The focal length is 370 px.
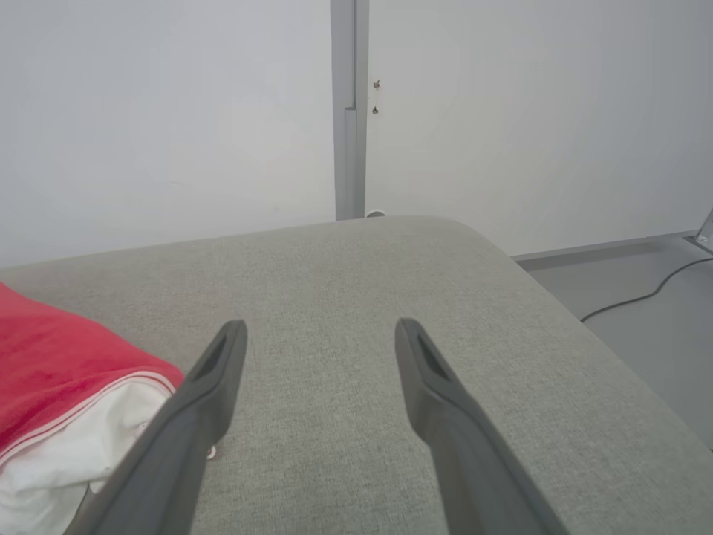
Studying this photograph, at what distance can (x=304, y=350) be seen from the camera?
0.277 meters

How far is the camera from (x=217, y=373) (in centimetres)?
8.3

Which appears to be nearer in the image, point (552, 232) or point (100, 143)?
point (100, 143)

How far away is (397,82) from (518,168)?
1.017 feet

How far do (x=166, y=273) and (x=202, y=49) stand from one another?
31.1cm

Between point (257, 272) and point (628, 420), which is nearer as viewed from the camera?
point (628, 420)

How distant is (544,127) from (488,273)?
46.7 cm

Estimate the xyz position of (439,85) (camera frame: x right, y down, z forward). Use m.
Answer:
(0.132, -0.292, 0.606)

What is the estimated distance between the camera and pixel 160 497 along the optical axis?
0.191 ft

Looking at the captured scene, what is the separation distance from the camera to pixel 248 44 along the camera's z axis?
47.2 centimetres

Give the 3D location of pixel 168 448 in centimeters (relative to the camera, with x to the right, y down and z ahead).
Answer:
(-3.5, 3.4, 6.5)

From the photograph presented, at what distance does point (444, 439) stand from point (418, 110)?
2.036 feet

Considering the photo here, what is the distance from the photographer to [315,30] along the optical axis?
492mm

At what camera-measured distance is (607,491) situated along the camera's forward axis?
21.4 cm

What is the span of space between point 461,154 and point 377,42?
249 mm

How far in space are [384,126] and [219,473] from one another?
0.555 m

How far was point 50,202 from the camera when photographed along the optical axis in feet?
1.575

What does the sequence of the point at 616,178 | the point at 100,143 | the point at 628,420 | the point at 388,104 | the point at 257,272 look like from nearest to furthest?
the point at 628,420 → the point at 257,272 → the point at 100,143 → the point at 388,104 → the point at 616,178

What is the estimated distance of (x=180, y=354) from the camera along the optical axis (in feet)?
0.865

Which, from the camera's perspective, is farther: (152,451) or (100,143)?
(100,143)

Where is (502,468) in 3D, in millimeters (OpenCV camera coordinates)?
(25, 35, 66)

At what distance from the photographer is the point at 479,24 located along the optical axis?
57.6cm

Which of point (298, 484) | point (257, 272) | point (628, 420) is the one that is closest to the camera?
point (298, 484)
